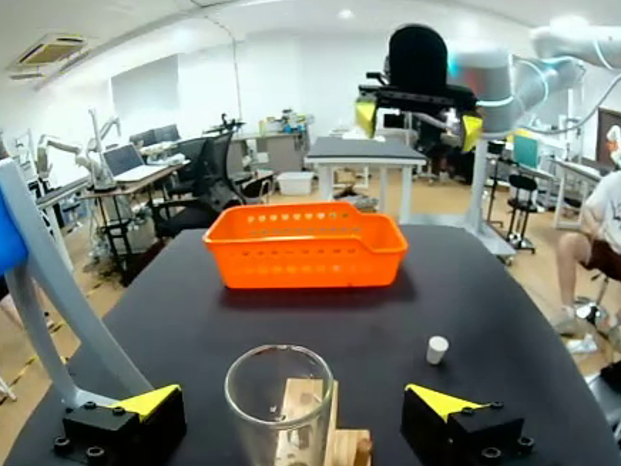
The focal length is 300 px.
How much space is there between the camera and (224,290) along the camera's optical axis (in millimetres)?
450

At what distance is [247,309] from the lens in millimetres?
404

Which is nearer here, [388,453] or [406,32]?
[388,453]

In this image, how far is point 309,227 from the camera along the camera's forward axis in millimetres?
547

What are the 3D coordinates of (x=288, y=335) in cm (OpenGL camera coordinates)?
(-2.6, -12.4, -35.2)

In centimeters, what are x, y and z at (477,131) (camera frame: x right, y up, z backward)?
(15.5, 10.0, -24.1)

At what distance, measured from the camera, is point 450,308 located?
0.39 metres

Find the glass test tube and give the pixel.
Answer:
(279,423)

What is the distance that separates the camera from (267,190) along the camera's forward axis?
2.08 meters

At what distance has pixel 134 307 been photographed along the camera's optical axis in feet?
1.35

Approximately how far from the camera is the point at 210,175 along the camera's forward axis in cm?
181.6

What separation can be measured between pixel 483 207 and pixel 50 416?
12.710ft

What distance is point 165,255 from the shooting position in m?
0.57

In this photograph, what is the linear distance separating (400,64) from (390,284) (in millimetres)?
313

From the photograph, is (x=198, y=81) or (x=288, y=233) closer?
(x=288, y=233)

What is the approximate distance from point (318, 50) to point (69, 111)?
4.50 m

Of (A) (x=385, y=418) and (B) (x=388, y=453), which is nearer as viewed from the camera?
(B) (x=388, y=453)

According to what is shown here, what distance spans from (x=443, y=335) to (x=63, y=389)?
1.499ft
